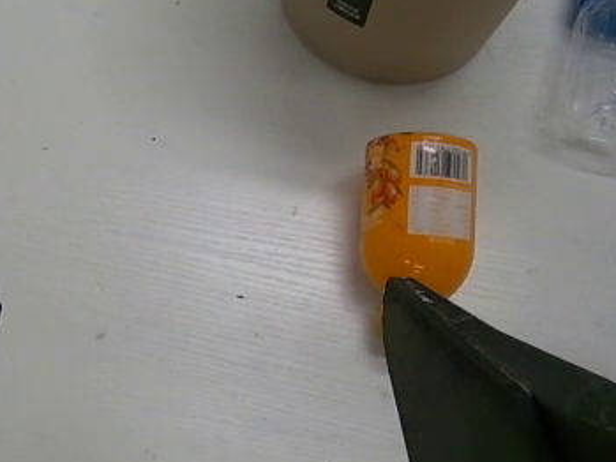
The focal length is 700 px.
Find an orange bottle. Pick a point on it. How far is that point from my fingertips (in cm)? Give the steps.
Where the fingertips would meet: at (185, 291), depth ≈ 14.9 cm
Orange bottle: at (419, 196), depth ≈ 37.1 cm
Forward = object depth − fingertip depth = 37.1 − 14.9 = 22.2 cm
Right of the fingertips ≈ 11.7 cm
Down from the fingertips ≈ -2.6 cm
Total distance = √(forward² + right² + down²) = √(22.2² + 11.7² + (-2.6)²) = 25.2 cm
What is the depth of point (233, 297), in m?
0.417
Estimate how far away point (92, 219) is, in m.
0.434
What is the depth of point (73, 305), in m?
0.414
